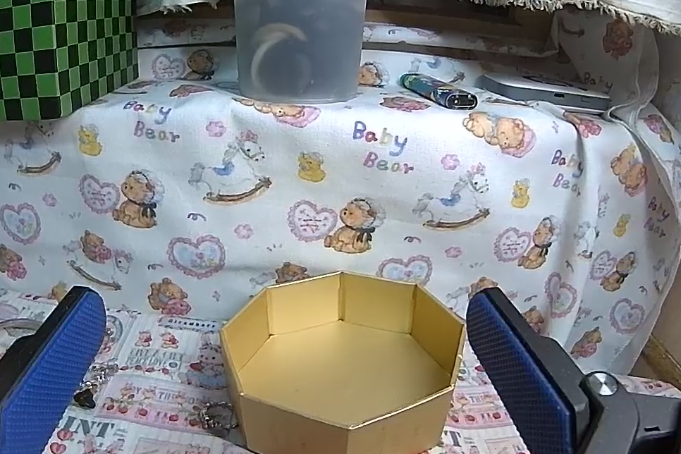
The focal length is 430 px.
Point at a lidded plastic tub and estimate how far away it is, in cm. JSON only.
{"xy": [299, 14], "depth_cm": 23.3}
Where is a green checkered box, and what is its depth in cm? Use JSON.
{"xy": [6, 14], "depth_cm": 19.3}
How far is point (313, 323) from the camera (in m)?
0.265
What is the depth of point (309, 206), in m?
0.252
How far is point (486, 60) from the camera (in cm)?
32.7
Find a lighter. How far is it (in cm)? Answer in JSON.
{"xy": [440, 91], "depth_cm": 25.7}
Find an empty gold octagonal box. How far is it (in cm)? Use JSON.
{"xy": [345, 384], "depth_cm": 21.5}
